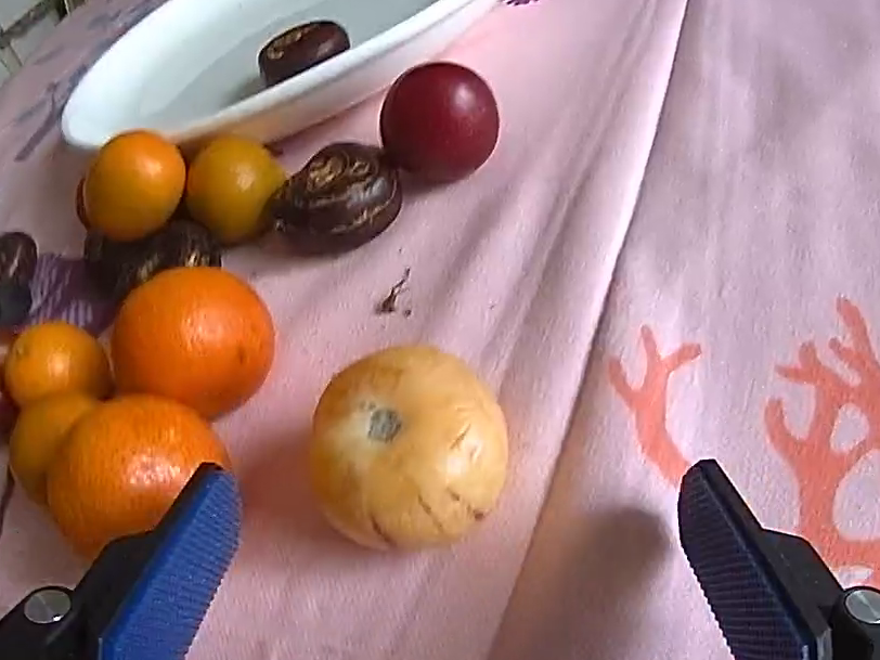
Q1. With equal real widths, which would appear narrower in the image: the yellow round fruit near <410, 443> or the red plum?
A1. the red plum

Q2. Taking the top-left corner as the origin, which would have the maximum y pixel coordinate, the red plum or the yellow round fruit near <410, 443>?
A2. the yellow round fruit

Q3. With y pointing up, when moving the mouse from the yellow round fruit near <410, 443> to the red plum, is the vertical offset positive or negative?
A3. positive

